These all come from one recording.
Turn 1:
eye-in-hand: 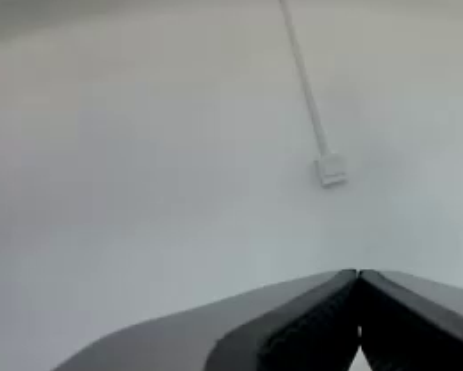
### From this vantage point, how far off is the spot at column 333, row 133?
81.3 centimeters

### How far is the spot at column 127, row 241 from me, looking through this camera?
80.4 centimeters

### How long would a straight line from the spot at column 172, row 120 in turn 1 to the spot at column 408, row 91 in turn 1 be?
85.3 centimeters

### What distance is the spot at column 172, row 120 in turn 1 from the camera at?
86.4 centimeters

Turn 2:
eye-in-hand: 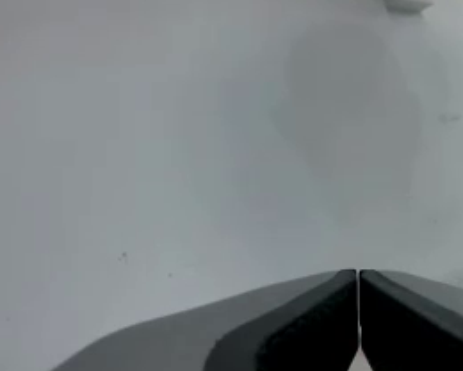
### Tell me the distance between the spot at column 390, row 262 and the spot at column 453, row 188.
19.2 centimeters

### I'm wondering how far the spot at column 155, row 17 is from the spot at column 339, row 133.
31.5 centimeters

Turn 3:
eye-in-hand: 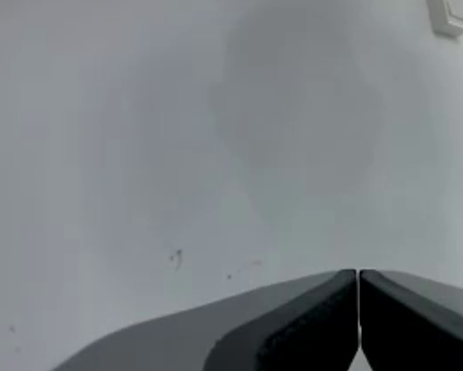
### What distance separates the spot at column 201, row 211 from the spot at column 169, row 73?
16.7 centimeters

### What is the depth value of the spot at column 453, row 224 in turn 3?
38.8 centimeters

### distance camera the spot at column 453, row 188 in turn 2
38.9 centimeters

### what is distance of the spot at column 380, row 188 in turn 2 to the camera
38.8 centimeters

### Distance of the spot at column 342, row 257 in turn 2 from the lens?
40.1 centimeters

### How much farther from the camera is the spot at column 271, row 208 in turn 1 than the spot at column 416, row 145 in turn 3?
41.5 centimeters

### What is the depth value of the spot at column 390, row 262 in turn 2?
40.3 centimeters

